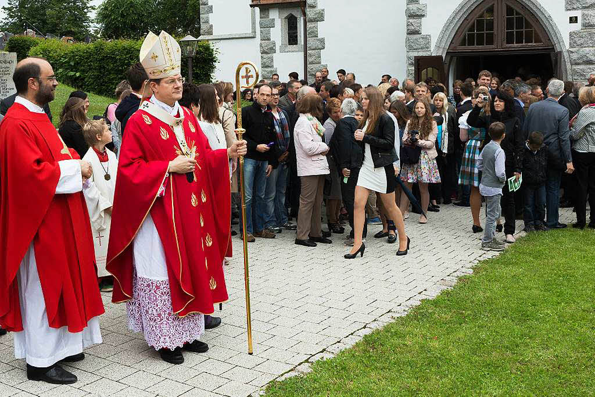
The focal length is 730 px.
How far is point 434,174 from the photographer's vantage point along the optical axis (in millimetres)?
10633

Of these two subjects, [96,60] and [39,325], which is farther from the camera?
[96,60]

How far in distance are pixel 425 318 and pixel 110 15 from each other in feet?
148

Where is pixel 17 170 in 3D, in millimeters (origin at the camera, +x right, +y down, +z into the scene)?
(-1933, -196, 5008)

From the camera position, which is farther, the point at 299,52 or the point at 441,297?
the point at 299,52

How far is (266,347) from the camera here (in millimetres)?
5719

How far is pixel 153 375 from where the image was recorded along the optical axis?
5191mm

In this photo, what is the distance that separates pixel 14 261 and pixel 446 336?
3.35 meters

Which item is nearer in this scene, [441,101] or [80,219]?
[80,219]

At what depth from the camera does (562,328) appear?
19.6 ft

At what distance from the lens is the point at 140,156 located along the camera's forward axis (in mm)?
5355

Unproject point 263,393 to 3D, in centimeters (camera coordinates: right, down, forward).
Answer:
(-23, 130, 485)

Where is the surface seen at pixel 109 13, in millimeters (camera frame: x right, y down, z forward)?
(-12287, -12078, 47469)

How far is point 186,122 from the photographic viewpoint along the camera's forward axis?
5.61 metres

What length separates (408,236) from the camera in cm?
981

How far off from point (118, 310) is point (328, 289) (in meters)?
2.06

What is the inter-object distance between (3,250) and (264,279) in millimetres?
3191

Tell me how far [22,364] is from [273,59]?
1807 cm

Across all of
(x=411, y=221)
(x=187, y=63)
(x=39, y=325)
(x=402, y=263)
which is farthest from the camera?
(x=187, y=63)

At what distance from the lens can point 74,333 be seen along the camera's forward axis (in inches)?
206

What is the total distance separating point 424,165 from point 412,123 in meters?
0.65

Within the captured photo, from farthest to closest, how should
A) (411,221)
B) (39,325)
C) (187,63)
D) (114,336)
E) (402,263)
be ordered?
(187,63) > (411,221) > (402,263) > (114,336) > (39,325)

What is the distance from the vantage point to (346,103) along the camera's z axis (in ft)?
29.9
